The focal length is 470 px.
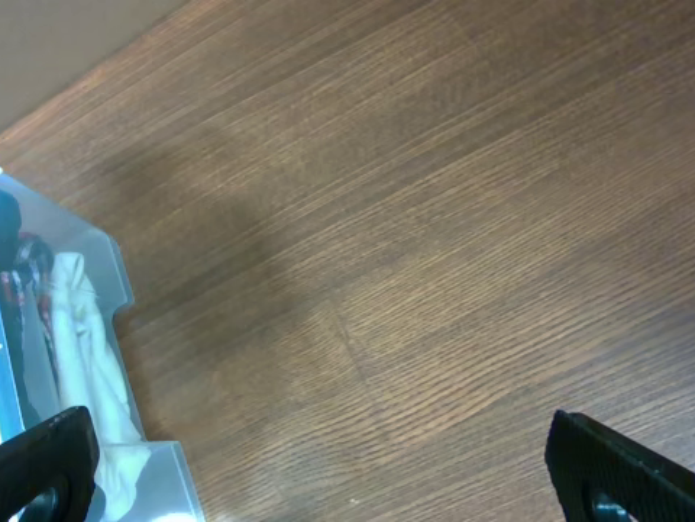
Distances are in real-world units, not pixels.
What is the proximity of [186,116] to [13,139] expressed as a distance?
0.566 ft

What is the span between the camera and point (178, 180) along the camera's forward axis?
13.86 inches

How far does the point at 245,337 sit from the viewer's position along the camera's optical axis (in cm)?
31.1

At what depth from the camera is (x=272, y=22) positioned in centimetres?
36.6

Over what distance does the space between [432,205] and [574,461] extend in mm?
227

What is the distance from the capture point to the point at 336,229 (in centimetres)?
31.4

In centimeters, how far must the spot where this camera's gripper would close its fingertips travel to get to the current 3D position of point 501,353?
20.2

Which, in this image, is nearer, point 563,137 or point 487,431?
point 487,431

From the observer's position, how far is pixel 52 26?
35.6cm

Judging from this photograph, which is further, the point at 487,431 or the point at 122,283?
the point at 122,283

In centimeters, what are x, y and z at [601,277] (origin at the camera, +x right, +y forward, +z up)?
(14.4, 27.1, -0.9)

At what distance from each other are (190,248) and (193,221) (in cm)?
2.1

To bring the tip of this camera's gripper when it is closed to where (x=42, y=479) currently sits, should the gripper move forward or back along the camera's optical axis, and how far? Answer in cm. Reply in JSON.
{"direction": "back", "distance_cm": 2.0}

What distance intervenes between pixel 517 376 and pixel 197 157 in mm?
269

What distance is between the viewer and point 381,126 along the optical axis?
0.324m

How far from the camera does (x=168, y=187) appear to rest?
353 millimetres

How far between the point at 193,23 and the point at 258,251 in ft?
0.691

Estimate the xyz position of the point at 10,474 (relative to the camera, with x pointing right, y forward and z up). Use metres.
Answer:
(-0.050, 0.067, -0.032)

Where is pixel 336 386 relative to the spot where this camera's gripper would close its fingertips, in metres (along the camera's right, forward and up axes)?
(-0.004, 0.195, -0.043)

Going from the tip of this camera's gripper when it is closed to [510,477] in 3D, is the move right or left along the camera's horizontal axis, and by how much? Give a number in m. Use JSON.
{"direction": "right", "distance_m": 0.092}

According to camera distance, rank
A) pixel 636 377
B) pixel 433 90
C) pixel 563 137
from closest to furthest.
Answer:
pixel 636 377 < pixel 563 137 < pixel 433 90

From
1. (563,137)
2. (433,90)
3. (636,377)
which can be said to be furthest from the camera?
(433,90)

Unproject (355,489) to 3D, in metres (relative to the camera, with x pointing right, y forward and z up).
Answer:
(0.004, 0.274, -0.133)

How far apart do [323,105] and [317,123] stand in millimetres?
15

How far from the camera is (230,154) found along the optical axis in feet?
1.138

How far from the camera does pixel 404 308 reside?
11.50 inches
